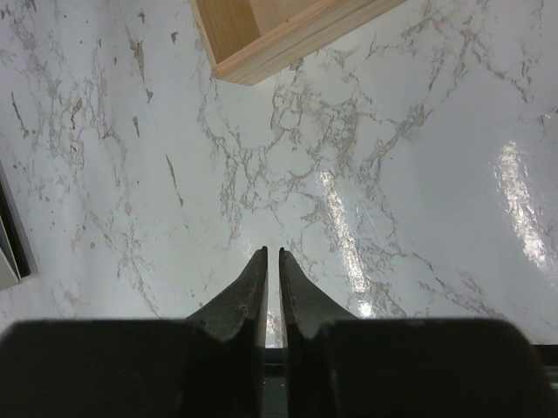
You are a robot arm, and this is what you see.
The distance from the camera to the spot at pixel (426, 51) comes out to 21.2 cm.
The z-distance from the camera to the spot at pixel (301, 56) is 24.7 cm.
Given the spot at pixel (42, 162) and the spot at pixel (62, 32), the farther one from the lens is the spot at pixel (42, 162).
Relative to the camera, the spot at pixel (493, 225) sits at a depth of 21.1 cm.
